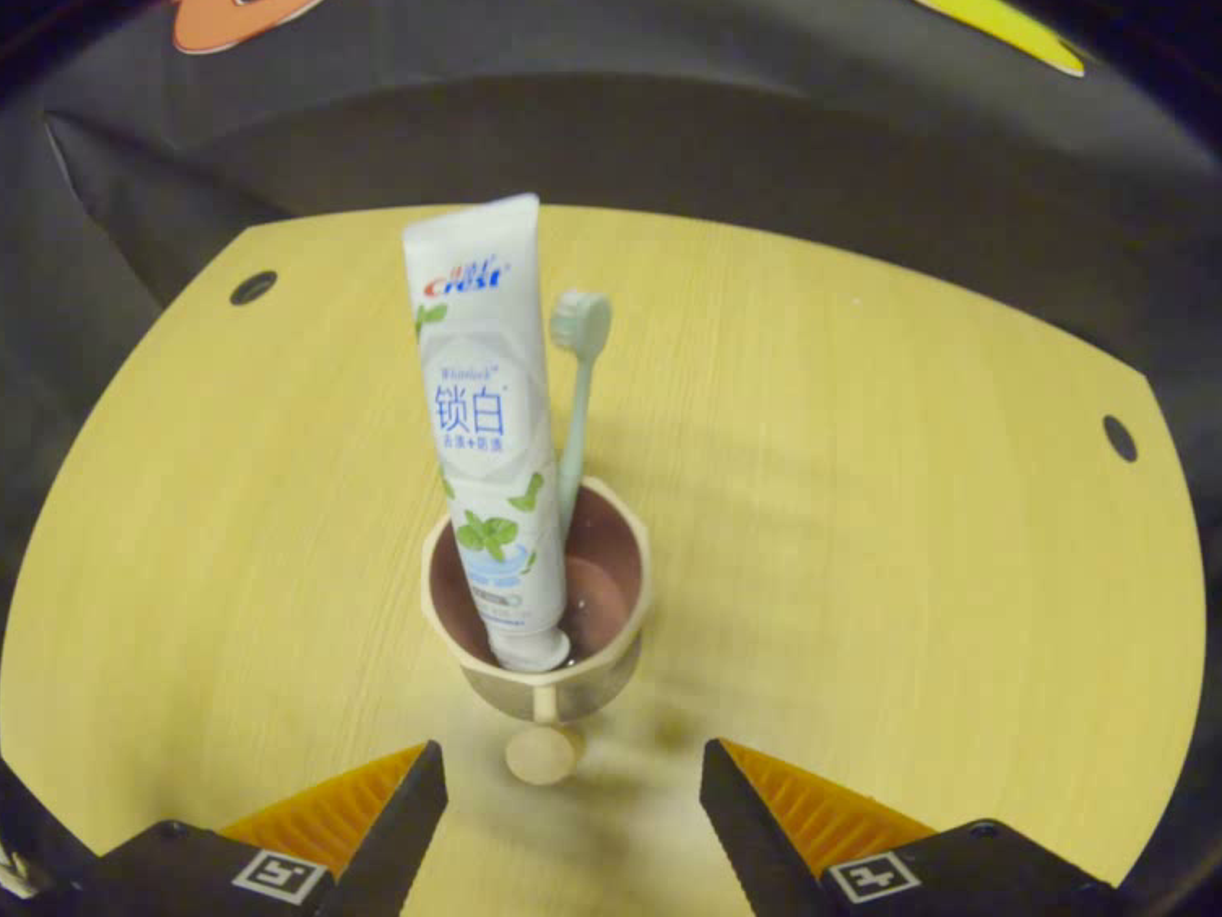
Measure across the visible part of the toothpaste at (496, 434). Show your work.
Physical span ~ 3.1 cm
Opposite edges: (435, 439), (550, 431)
Apparent span = sqrt((550 - 435)**2 + (439 - 431)**2) = 115 px
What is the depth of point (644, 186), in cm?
35.6
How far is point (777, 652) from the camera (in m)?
0.238
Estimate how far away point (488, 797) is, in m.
0.210
